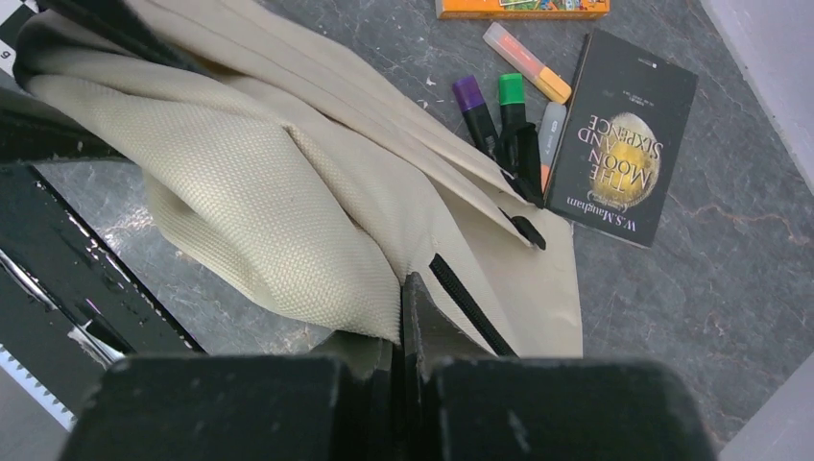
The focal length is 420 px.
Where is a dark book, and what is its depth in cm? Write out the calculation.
Location: (634, 90)
Edge pixels: (596, 229), (644, 50)
Apparent size = √((644 - 596)² + (229 - 50)²) = 185 px
Actual size ≈ 21.6 cm
Distance = focal length × actual size / apparent size = 420 × 21.6 / 185 = 49.0 cm
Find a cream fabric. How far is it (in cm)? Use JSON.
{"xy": [309, 240], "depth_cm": 9.7}
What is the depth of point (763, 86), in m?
0.54
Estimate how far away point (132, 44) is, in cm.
13.3
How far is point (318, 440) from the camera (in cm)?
3.1
